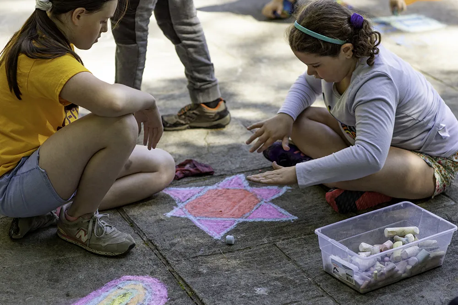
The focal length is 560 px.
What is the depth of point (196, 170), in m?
2.920
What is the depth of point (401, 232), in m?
2.238
